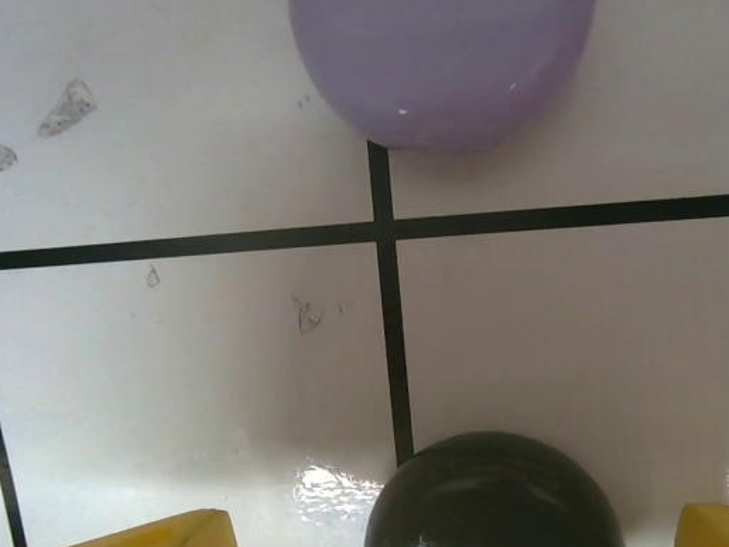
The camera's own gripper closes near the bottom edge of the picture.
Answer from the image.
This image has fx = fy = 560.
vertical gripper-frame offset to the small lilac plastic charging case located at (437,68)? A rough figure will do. Up: 3 inches
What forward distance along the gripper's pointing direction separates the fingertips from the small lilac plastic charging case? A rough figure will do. About 1 inch
